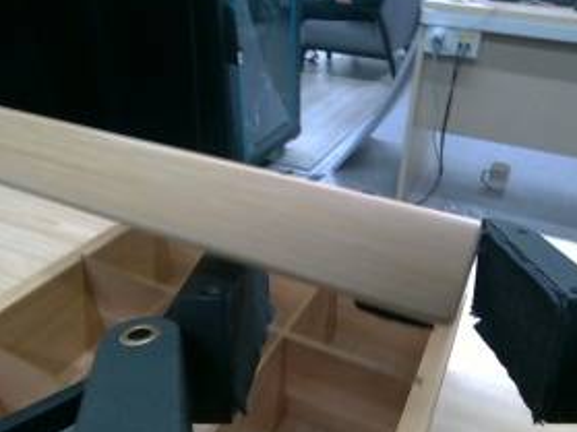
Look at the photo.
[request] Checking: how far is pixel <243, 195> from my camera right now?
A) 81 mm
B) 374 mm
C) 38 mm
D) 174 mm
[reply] A
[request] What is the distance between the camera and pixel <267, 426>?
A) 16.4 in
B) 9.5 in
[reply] B
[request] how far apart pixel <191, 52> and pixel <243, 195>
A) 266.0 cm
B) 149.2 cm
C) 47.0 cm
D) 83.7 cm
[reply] B
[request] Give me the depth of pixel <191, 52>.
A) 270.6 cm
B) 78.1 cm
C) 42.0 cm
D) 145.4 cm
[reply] D
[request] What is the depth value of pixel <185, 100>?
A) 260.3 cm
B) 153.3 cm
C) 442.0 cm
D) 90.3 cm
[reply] B
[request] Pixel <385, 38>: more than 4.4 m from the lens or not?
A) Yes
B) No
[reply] B
